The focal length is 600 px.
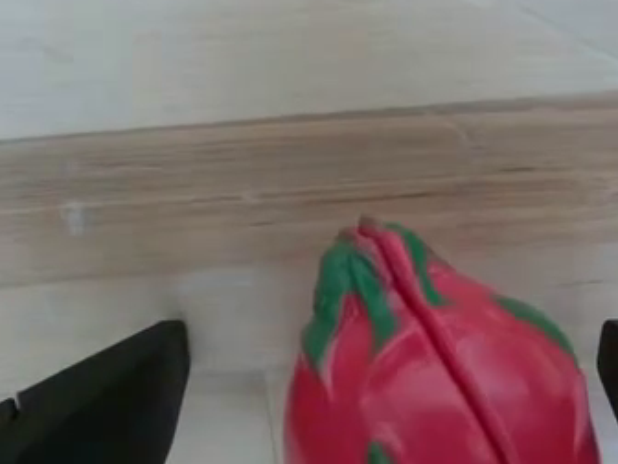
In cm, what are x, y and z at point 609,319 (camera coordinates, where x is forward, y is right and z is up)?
(11.2, 5.8, -1.7)

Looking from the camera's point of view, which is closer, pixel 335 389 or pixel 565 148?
pixel 335 389

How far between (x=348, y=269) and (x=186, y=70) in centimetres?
4.1

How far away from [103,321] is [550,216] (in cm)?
8.2

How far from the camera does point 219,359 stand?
0.11m

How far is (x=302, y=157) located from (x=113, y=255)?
3.7cm

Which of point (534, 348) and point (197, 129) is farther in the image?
point (197, 129)

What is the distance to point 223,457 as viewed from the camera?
118 mm

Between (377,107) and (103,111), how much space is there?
0.04 metres

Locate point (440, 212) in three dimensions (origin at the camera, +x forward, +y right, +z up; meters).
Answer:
(0.104, 0.023, 0.003)

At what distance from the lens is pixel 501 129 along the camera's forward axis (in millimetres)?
100

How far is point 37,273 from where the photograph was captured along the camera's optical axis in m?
0.10

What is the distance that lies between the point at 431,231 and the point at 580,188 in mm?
28

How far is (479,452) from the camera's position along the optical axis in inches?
2.78

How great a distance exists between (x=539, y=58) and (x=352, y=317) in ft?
0.18

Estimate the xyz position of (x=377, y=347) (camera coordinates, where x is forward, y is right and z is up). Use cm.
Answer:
(7.6, 0.9, -1.5)

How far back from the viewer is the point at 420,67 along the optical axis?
0.10m

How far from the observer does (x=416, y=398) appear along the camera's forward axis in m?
0.07

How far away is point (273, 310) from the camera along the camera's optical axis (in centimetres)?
10.9

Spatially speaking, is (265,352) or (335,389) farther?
(265,352)

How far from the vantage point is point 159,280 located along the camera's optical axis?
4.17 inches
